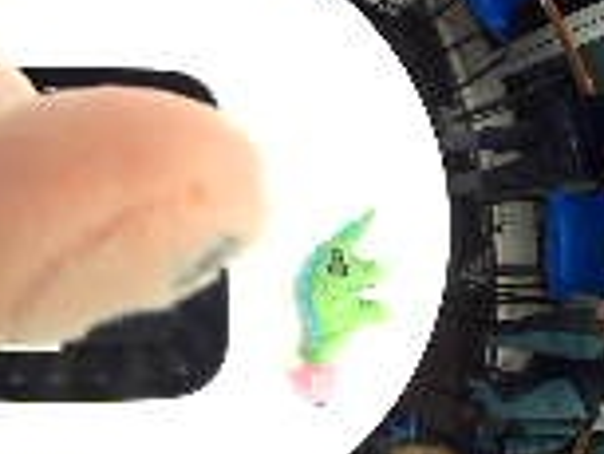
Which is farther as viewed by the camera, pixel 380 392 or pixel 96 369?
pixel 380 392

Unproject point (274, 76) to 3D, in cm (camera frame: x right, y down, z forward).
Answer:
(-3.6, -24.6, 46.0)

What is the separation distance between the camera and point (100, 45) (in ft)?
1.03

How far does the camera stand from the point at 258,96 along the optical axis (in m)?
0.44

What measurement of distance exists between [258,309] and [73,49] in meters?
0.46

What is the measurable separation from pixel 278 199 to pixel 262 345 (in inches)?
8.39

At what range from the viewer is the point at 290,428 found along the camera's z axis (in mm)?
417

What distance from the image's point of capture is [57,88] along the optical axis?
0.20 meters

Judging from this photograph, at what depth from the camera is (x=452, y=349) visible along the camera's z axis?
1955 millimetres

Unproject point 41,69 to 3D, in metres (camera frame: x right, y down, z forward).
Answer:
(-0.220, -0.145, 0.174)

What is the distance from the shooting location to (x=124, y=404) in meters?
0.30

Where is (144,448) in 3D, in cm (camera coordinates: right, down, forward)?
(-19.3, 30.4, 30.1)

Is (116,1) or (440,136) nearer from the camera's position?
(116,1)

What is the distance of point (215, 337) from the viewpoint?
10.05 inches

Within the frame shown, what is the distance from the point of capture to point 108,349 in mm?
277

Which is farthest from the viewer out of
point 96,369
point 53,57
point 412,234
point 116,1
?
point 412,234

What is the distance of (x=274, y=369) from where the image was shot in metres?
0.41

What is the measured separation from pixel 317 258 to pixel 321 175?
0.14 meters

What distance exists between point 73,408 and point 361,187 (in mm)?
552

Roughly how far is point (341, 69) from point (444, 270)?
1.518ft

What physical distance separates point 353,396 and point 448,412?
6.831 feet

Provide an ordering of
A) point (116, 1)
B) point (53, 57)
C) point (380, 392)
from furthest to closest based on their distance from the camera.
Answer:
point (380, 392)
point (116, 1)
point (53, 57)
